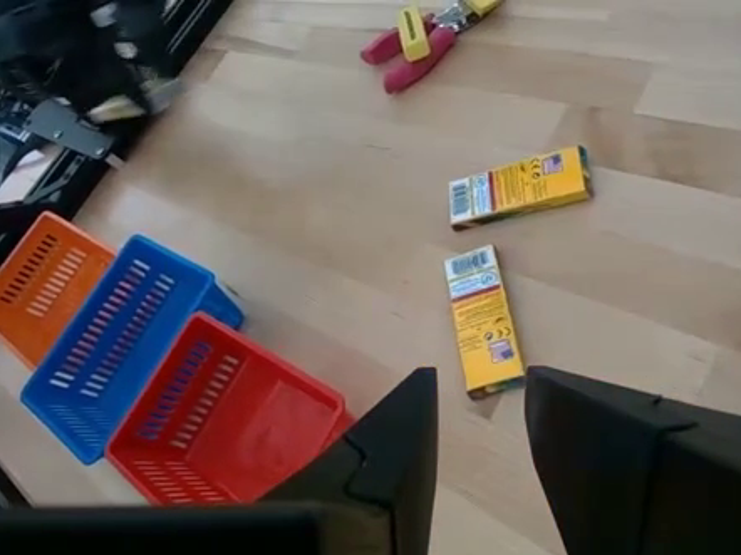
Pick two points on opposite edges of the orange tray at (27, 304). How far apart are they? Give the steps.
True size: about 11.3 cm
Edge pixels: (1, 341), (79, 232)
Size in the image = sqrt((79 - 1)^2 + (341 - 232)^2) = 134 px
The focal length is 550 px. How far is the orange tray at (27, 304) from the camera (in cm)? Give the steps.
Distance from the camera = focal length * true size / size in the image = 550 * 11.3 / 134 = 46.4 cm
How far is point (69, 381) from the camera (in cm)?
43.2
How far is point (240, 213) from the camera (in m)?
0.492
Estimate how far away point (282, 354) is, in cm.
40.9
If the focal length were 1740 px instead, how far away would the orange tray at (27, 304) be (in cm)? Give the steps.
Distance from the camera = focal length * true size / size in the image = 1740 * 11.3 / 134 = 146.7 cm
